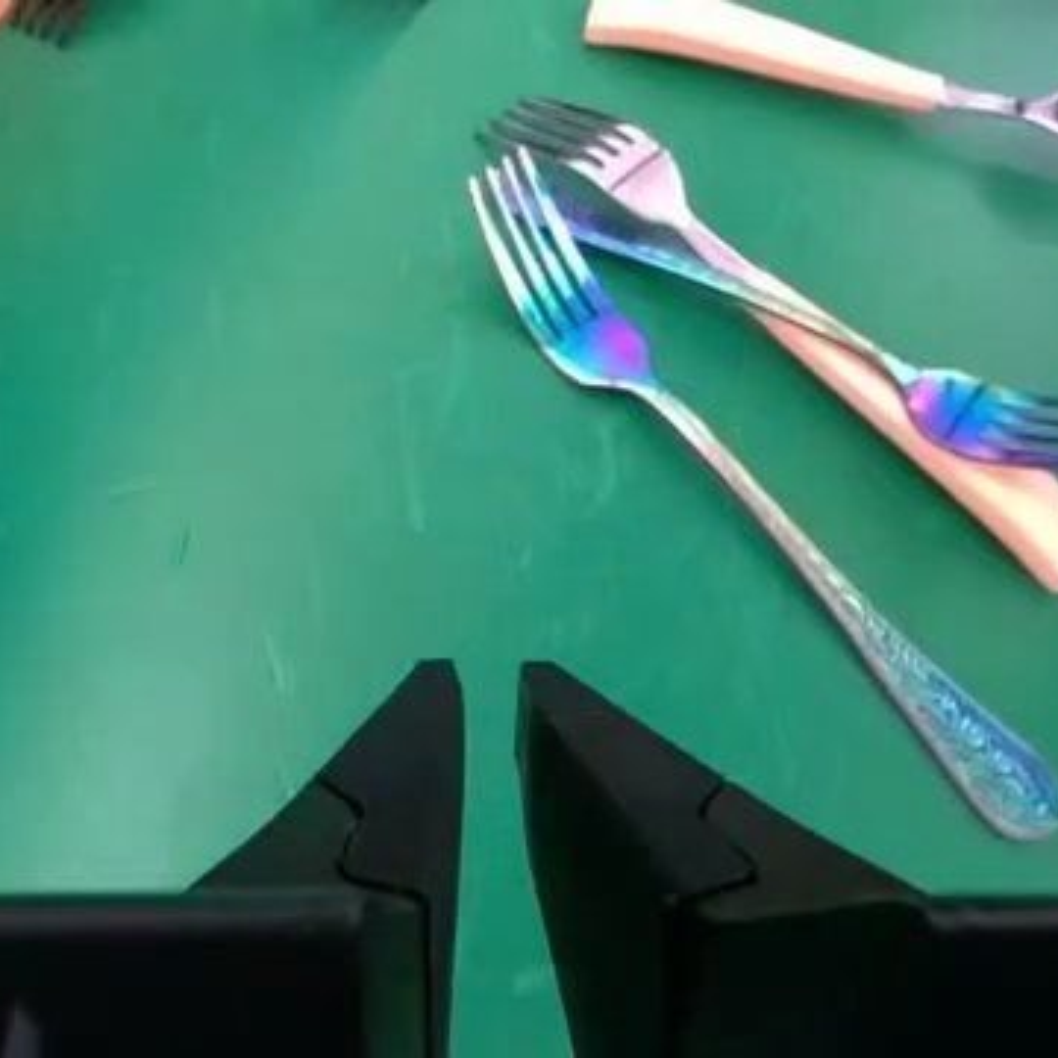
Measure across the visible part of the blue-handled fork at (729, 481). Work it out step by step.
Real size ~ 20.8 cm
Edges: (471, 177), (1035, 840)
Apparent size = sqrt((1035 - 471)**2 + (840 - 177)**2) = 870 px
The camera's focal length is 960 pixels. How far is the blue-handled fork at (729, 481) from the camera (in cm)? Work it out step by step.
Distance from the camera = focal length * real size / apparent size = 960 * 20.8 / 870 = 23.0 cm
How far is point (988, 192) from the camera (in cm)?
28.6
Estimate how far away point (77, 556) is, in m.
0.22
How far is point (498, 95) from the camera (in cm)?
28.8
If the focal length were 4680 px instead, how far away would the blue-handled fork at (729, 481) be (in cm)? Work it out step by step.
Distance from the camera = focal length * real size / apparent size = 4680 * 20.8 / 870 = 111.9 cm
